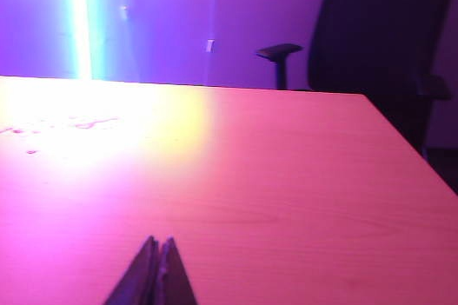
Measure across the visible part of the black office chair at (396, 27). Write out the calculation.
Actual size ≈ 42.0 cm
Edge pixels: (317, 23), (440, 30)
Apparent size = √((440 - 317)² + (30 - 23)²) = 123 px
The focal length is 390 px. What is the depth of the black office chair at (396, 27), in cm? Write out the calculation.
Depth = focal length · actual size / apparent size = 390 · 42.0 / 123 = 133.2 cm
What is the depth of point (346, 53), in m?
1.458
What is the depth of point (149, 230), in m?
0.370
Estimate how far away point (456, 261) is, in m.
0.351
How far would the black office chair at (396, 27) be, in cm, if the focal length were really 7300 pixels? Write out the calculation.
Depth = focal length · actual size / apparent size = 7300 · 42.0 / 123 = 2492.7 cm
